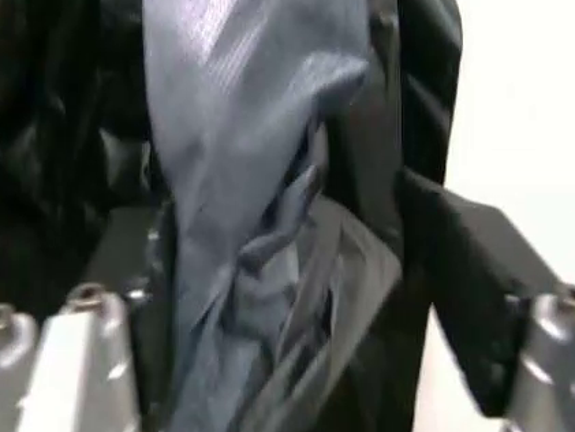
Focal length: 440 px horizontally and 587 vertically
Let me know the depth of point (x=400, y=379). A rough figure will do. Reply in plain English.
Roughly 0.26 m.
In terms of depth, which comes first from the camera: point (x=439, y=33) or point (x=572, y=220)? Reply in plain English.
The closer one is point (x=439, y=33).
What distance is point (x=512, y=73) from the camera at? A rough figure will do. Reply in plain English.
That's 0.29 m.
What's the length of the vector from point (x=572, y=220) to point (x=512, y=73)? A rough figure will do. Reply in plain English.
Close to 0.09 m.
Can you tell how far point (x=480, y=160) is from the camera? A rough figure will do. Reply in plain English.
Looks like 0.30 m.
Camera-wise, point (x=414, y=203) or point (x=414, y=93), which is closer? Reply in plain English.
Should be point (x=414, y=203).
